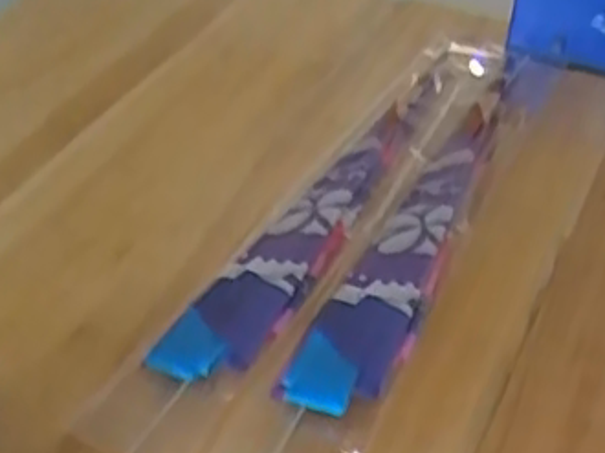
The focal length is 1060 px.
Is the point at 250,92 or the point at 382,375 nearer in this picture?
the point at 382,375

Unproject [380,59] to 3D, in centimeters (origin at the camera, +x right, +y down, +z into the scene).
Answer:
(9.1, -19.5, 124.4)

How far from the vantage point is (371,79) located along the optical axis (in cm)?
122.2

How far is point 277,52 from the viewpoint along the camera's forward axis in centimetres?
123.6

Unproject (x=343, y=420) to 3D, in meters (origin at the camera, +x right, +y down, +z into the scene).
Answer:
(0.028, 0.133, 0.720)

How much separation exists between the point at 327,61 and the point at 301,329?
23.10 inches

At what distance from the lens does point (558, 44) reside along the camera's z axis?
1104 millimetres

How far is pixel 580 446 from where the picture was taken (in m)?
0.71

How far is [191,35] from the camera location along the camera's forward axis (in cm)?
109.1

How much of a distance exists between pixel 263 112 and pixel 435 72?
0.19 metres

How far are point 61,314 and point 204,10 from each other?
1.471 ft

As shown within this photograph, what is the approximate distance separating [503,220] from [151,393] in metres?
0.34

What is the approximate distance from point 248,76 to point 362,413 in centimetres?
51.1

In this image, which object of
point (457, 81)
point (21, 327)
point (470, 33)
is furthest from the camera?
point (470, 33)

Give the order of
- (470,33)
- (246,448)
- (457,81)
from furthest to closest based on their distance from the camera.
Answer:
(470,33)
(457,81)
(246,448)

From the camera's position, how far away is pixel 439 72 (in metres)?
1.12

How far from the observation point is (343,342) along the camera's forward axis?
76.9 cm

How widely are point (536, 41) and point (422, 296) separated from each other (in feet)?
1.65

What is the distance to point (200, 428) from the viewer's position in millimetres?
711

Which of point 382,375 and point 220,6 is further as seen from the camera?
point 220,6

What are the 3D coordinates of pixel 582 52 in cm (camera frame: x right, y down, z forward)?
(28.9, -18.0, 110.4)

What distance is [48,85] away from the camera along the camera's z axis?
1003mm
